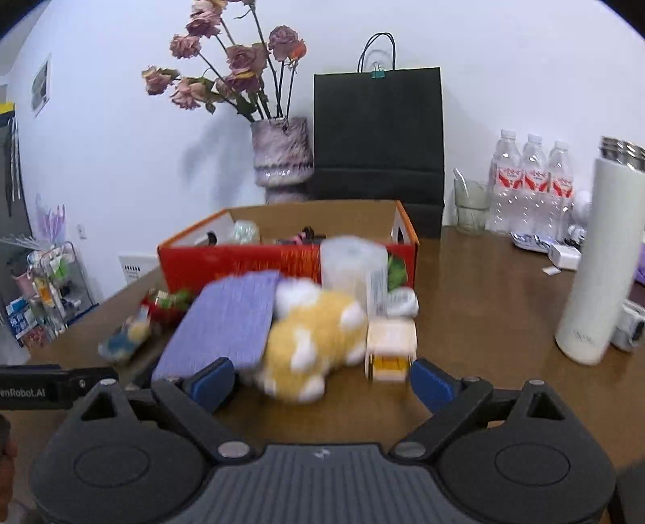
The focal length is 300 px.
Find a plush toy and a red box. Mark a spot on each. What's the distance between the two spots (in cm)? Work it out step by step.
Plush toy: pixel (319, 331), depth ≈ 21.1 cm
Red box: pixel (191, 264), depth ≈ 34.6 cm
Difference in the image plane ≈ 17.2 cm
Depth difference = 34.6 - 21.1 = 13.5 cm
Total distance = sqrt(difference in the image plane^2 + depth difference^2) = sqrt(17.2^2 + 13.5^2) = 21.9 cm
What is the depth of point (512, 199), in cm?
49.4
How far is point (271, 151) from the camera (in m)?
0.548
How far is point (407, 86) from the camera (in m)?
0.425
